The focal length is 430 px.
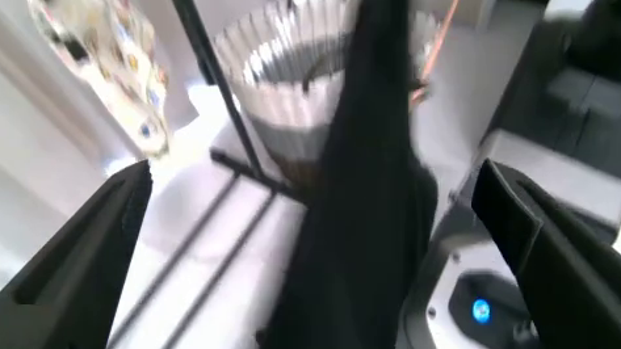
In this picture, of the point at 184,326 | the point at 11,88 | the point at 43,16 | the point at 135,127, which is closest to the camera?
the point at 43,16

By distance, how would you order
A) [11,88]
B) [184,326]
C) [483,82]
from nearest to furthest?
[11,88] → [184,326] → [483,82]

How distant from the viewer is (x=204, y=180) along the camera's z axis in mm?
1340

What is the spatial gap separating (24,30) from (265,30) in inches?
21.98

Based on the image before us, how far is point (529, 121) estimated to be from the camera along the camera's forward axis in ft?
1.643

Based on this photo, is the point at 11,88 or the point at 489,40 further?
the point at 489,40

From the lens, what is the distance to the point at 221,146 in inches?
54.70

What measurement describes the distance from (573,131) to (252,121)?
75.8cm

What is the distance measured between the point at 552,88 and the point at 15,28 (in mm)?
1015

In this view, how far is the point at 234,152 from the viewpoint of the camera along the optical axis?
1.376m

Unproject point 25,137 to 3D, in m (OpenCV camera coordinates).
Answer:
(-0.698, -0.092, 0.995)

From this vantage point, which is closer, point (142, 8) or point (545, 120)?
point (545, 120)

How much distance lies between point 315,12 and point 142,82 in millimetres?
564

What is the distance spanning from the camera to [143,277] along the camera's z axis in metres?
1.183

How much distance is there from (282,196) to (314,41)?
45.8cm

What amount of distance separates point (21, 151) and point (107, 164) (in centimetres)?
26.7

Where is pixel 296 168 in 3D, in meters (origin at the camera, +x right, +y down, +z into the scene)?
(-0.041, -0.015, 1.194)

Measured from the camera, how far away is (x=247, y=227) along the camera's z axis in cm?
126.1

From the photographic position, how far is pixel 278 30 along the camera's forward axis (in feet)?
3.684

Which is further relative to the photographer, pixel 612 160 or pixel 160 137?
pixel 160 137

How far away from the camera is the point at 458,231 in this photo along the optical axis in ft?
1.480

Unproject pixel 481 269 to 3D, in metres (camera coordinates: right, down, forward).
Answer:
(0.164, 0.092, 0.420)

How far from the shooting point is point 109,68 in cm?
57.9
